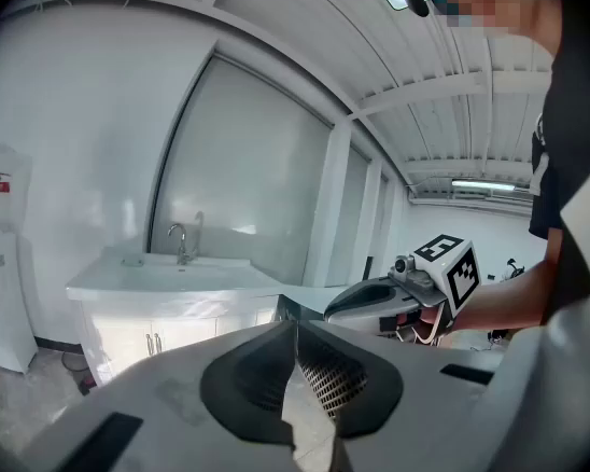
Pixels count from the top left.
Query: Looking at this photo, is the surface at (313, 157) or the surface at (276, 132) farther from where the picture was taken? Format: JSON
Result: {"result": "surface at (313, 157)"}
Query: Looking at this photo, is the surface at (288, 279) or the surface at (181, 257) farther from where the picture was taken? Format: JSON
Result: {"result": "surface at (288, 279)"}
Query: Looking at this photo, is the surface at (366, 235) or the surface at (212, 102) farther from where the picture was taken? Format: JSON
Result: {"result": "surface at (366, 235)"}
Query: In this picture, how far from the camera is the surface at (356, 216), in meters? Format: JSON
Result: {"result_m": 2.47}
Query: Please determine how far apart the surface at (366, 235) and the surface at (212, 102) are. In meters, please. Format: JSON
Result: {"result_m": 2.55}
